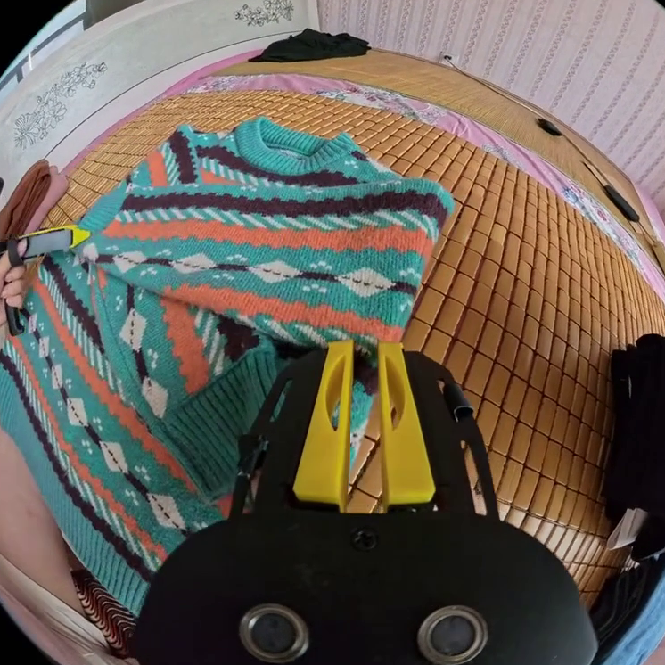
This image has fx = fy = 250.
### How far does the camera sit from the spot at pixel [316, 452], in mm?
The camera is 69 millimetres from the spot at pixel [316, 452].

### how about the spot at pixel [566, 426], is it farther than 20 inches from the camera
no

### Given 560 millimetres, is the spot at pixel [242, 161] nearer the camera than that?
yes

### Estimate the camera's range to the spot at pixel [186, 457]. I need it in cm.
17.4 centimetres, roughly.

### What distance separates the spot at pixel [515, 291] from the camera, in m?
It's 0.262 metres away.

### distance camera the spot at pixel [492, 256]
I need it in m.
Depth: 0.282 metres.

